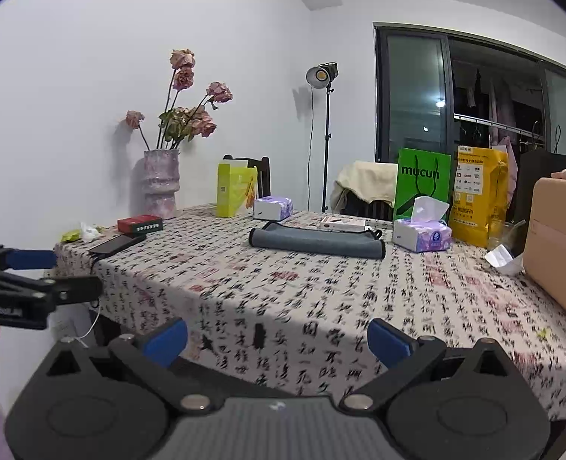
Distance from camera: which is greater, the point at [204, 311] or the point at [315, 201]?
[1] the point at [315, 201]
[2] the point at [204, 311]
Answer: [1] the point at [315, 201]
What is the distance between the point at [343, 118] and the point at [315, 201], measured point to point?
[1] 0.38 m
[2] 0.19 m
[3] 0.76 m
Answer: [3] 0.76 m
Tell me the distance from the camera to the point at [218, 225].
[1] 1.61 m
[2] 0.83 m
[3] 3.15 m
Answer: [2] 0.83 m
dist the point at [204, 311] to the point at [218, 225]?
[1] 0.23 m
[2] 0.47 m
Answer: [2] 0.47 m
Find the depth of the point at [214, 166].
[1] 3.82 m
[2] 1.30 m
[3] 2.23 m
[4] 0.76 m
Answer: [2] 1.30 m
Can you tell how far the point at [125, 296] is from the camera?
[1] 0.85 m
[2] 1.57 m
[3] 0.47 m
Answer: [3] 0.47 m
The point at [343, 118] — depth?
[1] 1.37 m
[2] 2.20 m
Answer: [2] 2.20 m
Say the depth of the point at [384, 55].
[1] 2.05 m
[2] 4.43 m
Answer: [1] 2.05 m
